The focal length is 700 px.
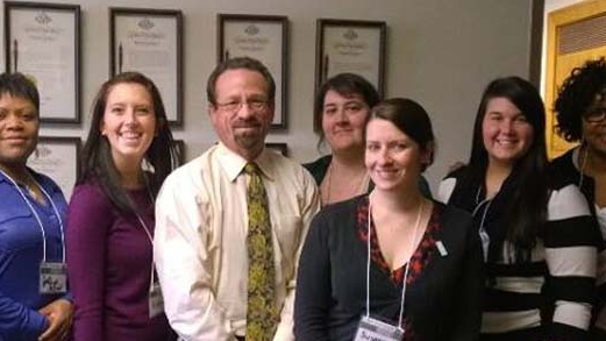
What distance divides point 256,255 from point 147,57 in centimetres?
129

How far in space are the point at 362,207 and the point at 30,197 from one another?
32.6 inches

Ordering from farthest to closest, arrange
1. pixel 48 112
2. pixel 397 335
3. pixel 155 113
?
pixel 48 112 > pixel 155 113 > pixel 397 335

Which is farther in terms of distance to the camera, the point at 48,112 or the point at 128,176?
the point at 48,112

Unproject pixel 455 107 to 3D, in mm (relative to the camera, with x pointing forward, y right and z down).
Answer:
(2987, 640, -263)

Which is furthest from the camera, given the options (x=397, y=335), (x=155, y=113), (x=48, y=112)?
(x=48, y=112)

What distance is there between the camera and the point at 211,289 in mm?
1672

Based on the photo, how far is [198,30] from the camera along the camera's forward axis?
2770 millimetres

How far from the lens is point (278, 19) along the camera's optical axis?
9.20 feet

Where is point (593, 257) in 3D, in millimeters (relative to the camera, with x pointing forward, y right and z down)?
(1724, 707, 214)

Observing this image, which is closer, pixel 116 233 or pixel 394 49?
pixel 116 233

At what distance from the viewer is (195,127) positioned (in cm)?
281

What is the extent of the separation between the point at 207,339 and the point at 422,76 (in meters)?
1.71

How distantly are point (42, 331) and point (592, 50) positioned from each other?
4110 millimetres

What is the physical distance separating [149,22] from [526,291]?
5.76ft

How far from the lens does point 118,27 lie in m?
2.71

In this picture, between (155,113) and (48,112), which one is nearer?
(155,113)

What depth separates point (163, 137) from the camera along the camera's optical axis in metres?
1.88

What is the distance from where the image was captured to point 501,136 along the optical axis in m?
1.76

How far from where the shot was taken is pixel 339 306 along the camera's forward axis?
157 cm

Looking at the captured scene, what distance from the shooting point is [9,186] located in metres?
1.70

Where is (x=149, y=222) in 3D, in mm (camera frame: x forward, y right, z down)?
(1764, -390, 133)

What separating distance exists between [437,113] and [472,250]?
148cm
